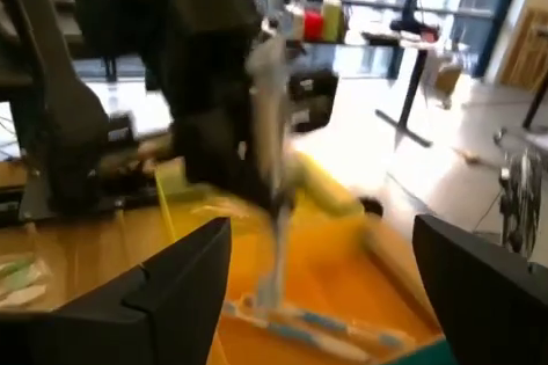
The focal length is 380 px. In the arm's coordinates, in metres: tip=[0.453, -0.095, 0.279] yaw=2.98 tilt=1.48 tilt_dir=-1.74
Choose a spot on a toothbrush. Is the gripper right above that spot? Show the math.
Toothbrush: at (336, 348)
Where the gripper would land: below the picture
Gap right in the picture ≈ 0.059 m
Gap up in the picture ≈ 0.174 m
Picture right, in the arm's axes = (cos(yaw), sin(yaw)) = (cos(2.98), sin(2.98)) = (-0.987, 0.161)
Picture up, in the arm's axes = (-sin(yaw), cos(yaw)) = (-0.161, -0.987)
Move = gap right × picture right + gap up × picture up = 0.059 × (-0.987, 0.161) + 0.174 × (-0.161, -0.987) = (-0.086, -0.162) m
New position = tip + move = (0.453, -0.095) + (-0.086, -0.162) = (0.367, -0.257) m
Distance to move = √((-0.086)² + (-0.162)²) = 0.183 m
Lined up (within 0.02 m)? 0.183 ≥ 0.02, so no
